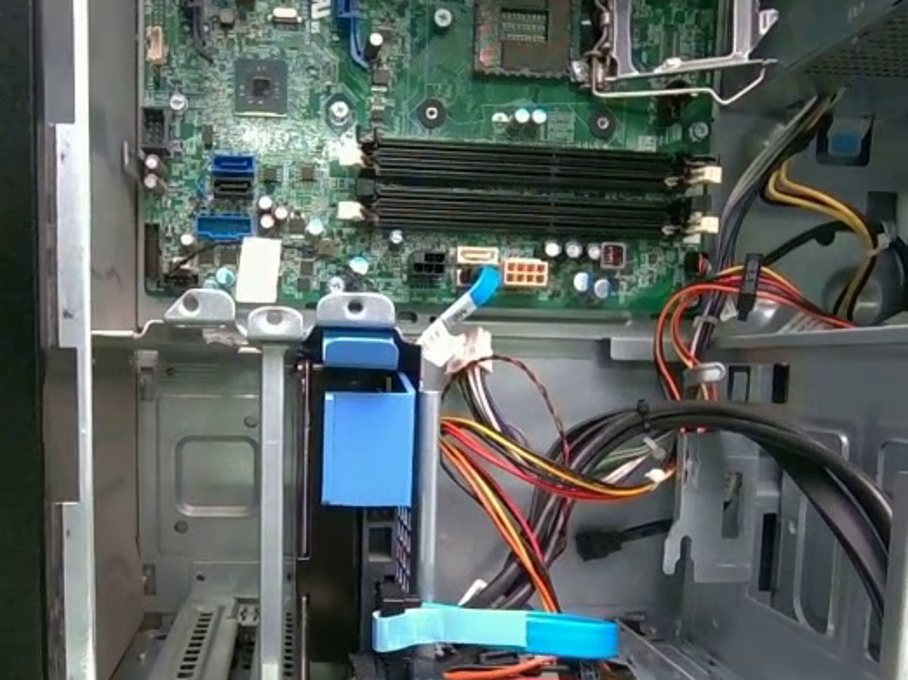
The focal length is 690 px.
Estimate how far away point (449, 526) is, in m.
0.320
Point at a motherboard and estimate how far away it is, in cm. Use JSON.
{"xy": [413, 140], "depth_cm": 28.5}
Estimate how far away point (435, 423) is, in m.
0.168
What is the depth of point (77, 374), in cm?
14.2
